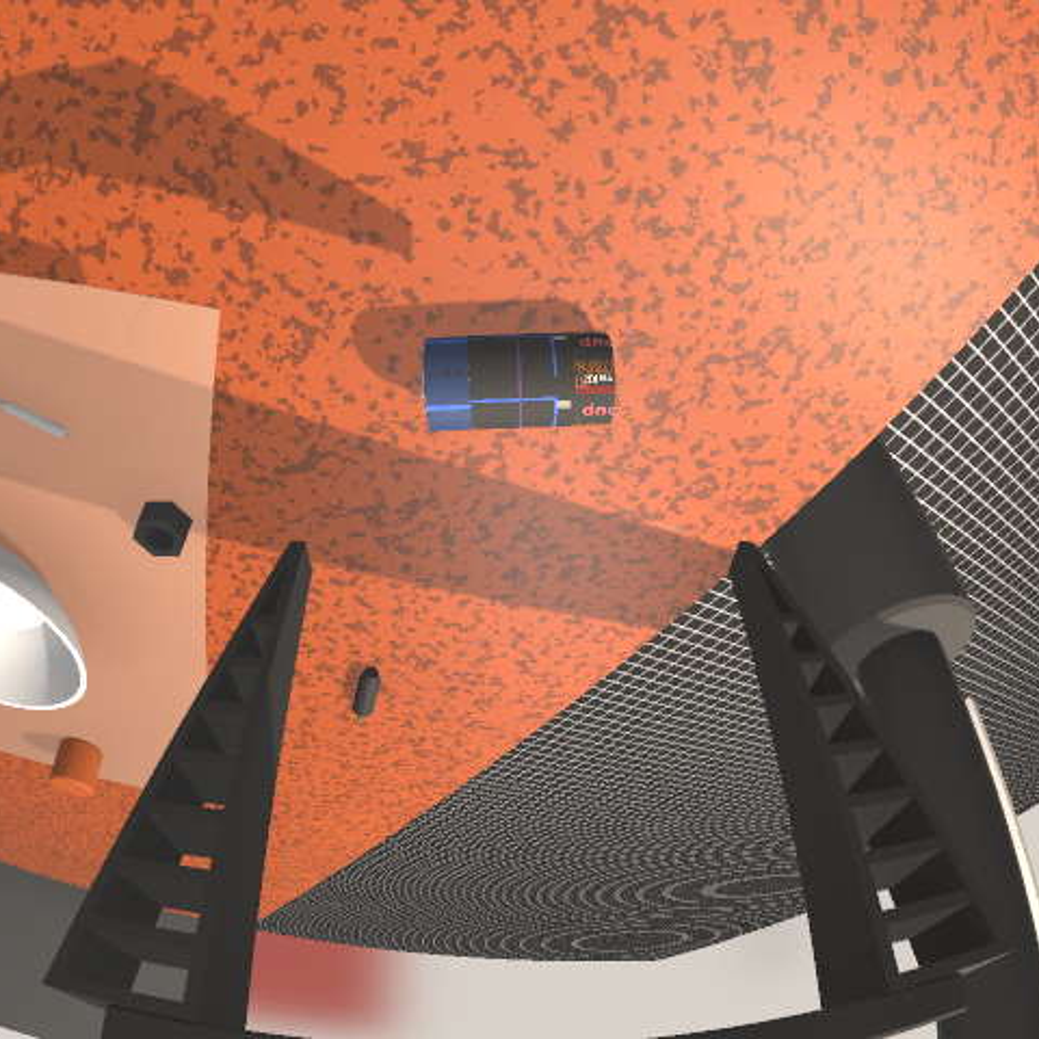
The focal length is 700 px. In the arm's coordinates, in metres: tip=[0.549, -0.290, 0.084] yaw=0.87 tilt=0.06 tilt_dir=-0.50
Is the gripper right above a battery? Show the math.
Battery: at (518, 382)
Going straight down, the gripper lands at: (510, 378)
Gap right in the image ~ 0.002 m
Gap up in the image ~ -0.001 m
Image right, in the arm's axes = (cos(yaw), sin(yaw)) = (cos(0.87), sin(0.87)) = (0.645, 0.764)
Image up, in the arm's axes = (-sin(yaw), cos(yaw)) = (-0.764, 0.645)
Move = gap right * image right + gap up * image up = 0.002 * (0.645, 0.764) + (-0.001) * (-0.764, 0.645) = (0.002, 0.001) m
Target = tip + move = (0.549, -0.290) + (0.002, 0.001) = (0.551, -0.289) m
Distance to move = sqrt(0.002**2 + 0.001**2) = 0.002 m
Lined up (within 0.02 m)? 0.002 < 0.02, so yes
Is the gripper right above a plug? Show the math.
Plug: at (366, 693)
Going straight down, the gripper lands at: (510, 378)
Gap right in the image ~ -0.059 m
Gap up in the image ~ -0.180 m
Image right, in the arm's axes = (cos(yaw), sin(yaw)) = (cos(0.87), sin(0.87)) = (0.645, 0.764)
Image up, in the arm's axes = (-sin(yaw), cos(yaw)) = (-0.764, 0.645)
Move = gap right * image right + gap up * image up = -0.059 * (0.645, 0.764) + (-0.180) * (-0.764, 0.645) = (0.099, -0.161) m
Target = tip + move = (0.549, -0.290) + (0.099, -0.161) = (0.648, -0.451) m
Distance to move = sqrt(0.099**2 + (-0.161)**2) = 0.189 m
Lined up (within 0.02 m)? 0.189 >= 0.02, so no
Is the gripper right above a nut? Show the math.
Nut: at (159, 537)
Going straight down, the gripper lands at: (510, 378)
Gap right in the image ~ -0.127 m
Gap up in the image ~ -0.080 m
Image right, in the arm's axes = (cos(yaw), sin(yaw)) = (cos(0.87), sin(0.87)) = (0.645, 0.764)
Image up, in the arm's axes = (-sin(yaw), cos(yaw)) = (-0.764, 0.645)
Move = gap right * image right + gap up * image up = -0.127 * (0.645, 0.764) + (-0.080) * (-0.764, 0.645) = (-0.021, -0.149) m
Target = tip + move = (0.549, -0.290) + (-0.021, -0.149) = (0.528, -0.439) m
Distance to move = sqrt((-0.021)**2 + (-0.149)**2) = 0.150 m
Lined up (within 0.02 m)? 0.150 >= 0.02, so no
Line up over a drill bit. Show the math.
Drill bit: at (5, 405)
Going straight down, the gripper lands at: (510, 378)
Gap right in the image ~ -0.169 m
Gap up in the image ~ -0.015 m
Image right, in the arm's axes = (cos(yaw), sin(yaw)) = (cos(0.87), sin(0.87)) = (0.645, 0.764)
Image up, in the arm's axes = (-sin(yaw), cos(yaw)) = (-0.764, 0.645)
Move = gap right * image right + gap up * image up = -0.169 * (0.645, 0.764) + (-0.015) * (-0.764, 0.645) = (-0.098, -0.139) m
Target = tip + move = (0.549, -0.290) + (-0.098, -0.139) = (0.451, -0.429) m
Distance to move = sqrt((-0.098)**2 + (-0.139)**2) = 0.170 m
Already lined up (within 0.02 m)? 0.170 >= 0.02, so no
